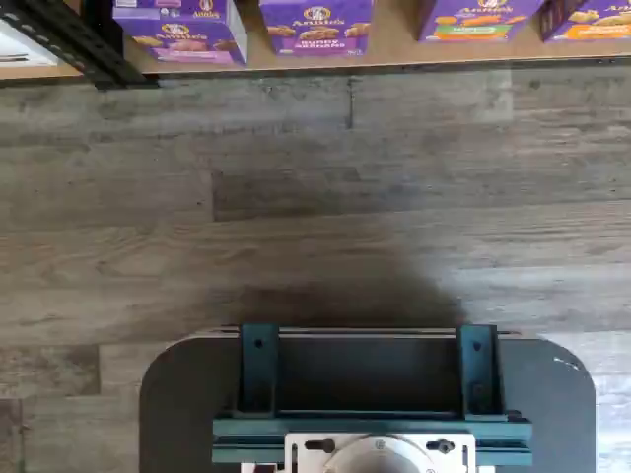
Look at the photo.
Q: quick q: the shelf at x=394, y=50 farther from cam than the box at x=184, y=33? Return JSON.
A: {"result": true}
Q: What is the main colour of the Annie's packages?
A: Purple.
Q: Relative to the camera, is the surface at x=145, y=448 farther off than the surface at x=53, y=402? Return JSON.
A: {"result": false}
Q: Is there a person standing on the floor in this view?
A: No, there is not.
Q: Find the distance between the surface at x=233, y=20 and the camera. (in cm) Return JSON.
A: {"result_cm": 76.9}
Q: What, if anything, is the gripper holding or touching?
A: The gripper does not appear to be holding or touching anything.
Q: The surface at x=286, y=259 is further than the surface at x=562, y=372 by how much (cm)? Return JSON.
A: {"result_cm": 33.3}
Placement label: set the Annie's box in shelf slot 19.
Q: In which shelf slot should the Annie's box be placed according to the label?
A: The Annie's box should be placed in shelf slot 19.
